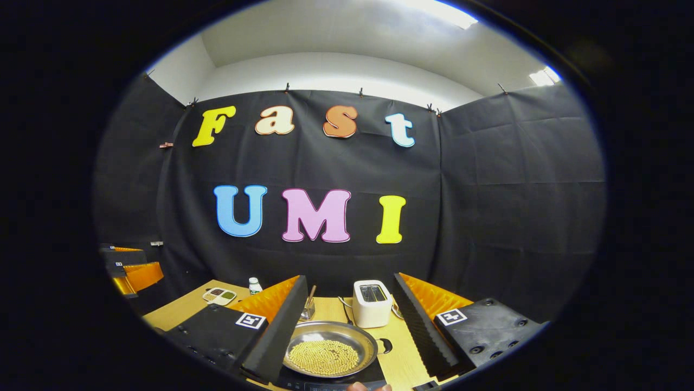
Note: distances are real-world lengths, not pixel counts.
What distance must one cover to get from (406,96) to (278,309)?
1892 mm

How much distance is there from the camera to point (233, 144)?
853mm

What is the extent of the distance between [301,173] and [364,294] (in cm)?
78.3

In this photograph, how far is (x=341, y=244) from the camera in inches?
38.08

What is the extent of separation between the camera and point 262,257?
2.907ft

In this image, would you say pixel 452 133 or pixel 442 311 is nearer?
pixel 442 311

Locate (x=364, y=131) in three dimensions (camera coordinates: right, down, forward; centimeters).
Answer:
(10.7, -51.0, 107.5)

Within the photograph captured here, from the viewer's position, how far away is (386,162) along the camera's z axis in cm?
106.9

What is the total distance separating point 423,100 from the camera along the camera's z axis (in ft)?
4.698

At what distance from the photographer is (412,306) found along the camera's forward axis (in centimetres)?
8.6

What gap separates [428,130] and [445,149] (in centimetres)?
21.7

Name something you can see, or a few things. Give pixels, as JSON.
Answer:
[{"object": "dark induction cooktop", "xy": [374, 374]}, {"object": "pot", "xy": [331, 355]}]

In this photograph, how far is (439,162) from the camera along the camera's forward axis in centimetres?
114.2

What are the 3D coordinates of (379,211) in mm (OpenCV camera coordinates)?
(186, 80, 1021)

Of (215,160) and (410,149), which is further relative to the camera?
(410,149)

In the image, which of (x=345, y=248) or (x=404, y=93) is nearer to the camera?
(x=345, y=248)

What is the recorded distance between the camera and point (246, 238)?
0.876 m

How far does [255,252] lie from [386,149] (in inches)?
43.44
